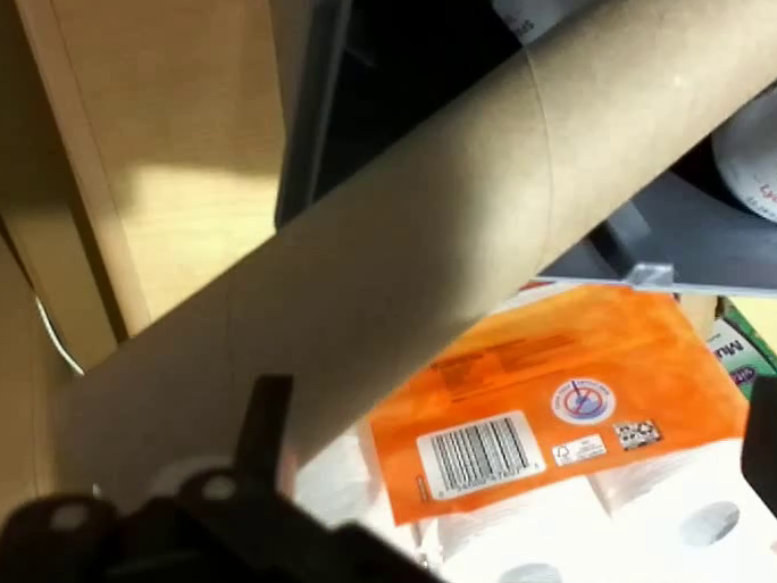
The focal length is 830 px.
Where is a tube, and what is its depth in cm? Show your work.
Location: (516, 161)
Edges: (427, 121), (538, 270)
Span in pixels = √((538 - 427)² + (270 - 121)²) = 186 px
Physical span ≈ 4.4 cm
Depth = focal length · physical span / span in pixels = 830 · 4.4 / 186 = 19.6 cm
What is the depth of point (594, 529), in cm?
45.1
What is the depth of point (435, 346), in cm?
19.5
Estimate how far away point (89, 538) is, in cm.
10.3
